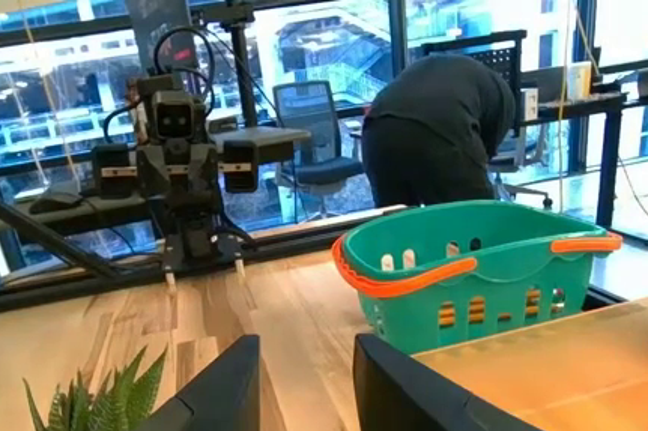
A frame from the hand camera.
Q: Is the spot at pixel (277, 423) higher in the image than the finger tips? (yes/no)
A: no
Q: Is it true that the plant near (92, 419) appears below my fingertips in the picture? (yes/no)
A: yes
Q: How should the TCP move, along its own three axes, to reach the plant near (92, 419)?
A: left: 99 millimeters / down: 101 millimeters / forward: 108 millimeters
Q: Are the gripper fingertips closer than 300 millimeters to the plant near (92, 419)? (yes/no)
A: yes
